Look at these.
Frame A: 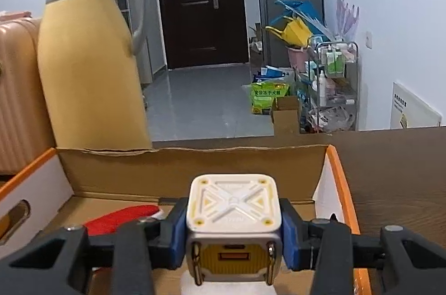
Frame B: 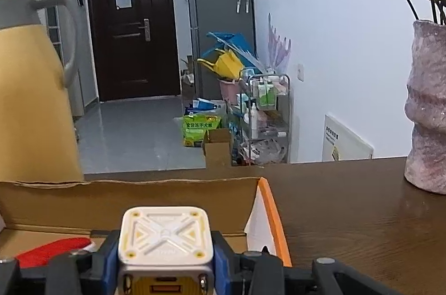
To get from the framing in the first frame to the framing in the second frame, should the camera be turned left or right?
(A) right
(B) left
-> (A)
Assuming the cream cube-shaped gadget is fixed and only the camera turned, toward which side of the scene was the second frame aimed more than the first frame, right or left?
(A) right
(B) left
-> (A)
